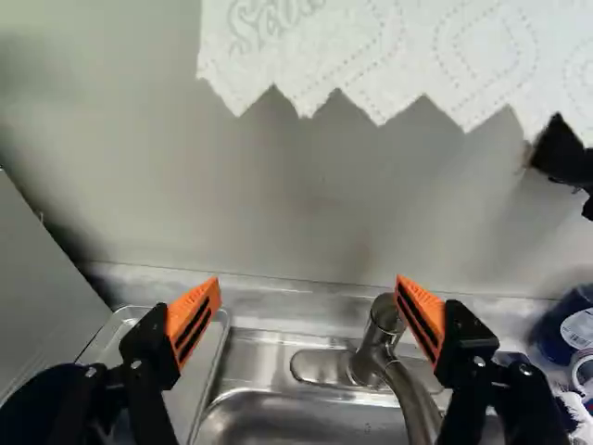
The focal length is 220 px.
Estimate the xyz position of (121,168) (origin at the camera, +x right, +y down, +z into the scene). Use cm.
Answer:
(-25.9, -8.8, 31.1)

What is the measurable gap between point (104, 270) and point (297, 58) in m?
0.54

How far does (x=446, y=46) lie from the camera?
0.06 m

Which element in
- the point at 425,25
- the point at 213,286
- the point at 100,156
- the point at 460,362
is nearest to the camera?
the point at 425,25

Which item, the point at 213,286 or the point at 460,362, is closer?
the point at 460,362

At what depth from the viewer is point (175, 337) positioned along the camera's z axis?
0.12 m

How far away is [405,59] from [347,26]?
0.73 inches

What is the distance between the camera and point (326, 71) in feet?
0.21

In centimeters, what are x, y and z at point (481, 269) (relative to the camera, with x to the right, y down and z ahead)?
(30.0, 6.6, 37.3)

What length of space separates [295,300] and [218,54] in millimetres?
400

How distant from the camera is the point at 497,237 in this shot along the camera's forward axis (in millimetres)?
332

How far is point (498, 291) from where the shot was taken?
1.322 ft

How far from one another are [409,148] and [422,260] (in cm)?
19.8

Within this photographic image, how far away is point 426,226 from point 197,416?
0.43 meters

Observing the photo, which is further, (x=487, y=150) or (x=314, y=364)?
(x=314, y=364)

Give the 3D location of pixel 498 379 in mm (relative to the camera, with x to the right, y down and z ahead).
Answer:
(90, 69, 100)

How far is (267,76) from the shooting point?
0.06 meters

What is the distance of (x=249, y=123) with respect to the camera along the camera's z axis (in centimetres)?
26.1

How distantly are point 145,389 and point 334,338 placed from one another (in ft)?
1.26

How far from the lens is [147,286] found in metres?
0.42

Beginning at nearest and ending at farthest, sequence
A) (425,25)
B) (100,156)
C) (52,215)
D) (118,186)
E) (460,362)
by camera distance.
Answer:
(425,25) → (460,362) → (100,156) → (118,186) → (52,215)

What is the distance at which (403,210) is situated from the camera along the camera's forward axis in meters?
0.32

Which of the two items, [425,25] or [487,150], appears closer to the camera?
[425,25]
